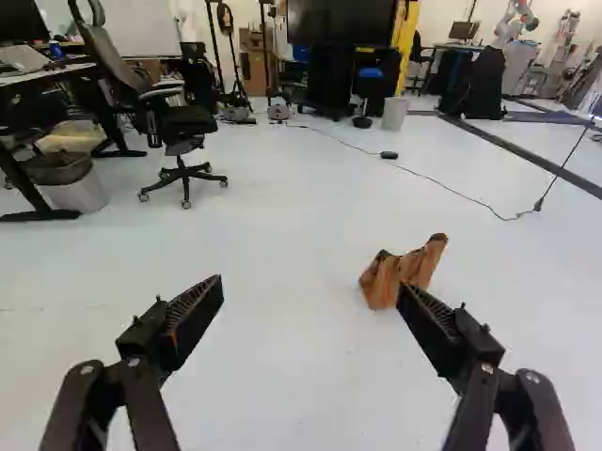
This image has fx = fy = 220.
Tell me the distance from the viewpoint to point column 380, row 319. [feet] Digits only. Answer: 3.6
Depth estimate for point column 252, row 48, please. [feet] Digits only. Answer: 15.1
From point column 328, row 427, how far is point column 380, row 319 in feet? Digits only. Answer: 1.6
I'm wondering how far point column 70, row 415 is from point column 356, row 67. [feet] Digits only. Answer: 15.1
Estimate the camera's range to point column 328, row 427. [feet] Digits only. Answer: 2.5
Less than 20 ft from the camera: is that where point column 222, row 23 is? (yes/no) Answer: Yes
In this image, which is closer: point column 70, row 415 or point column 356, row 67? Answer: point column 70, row 415
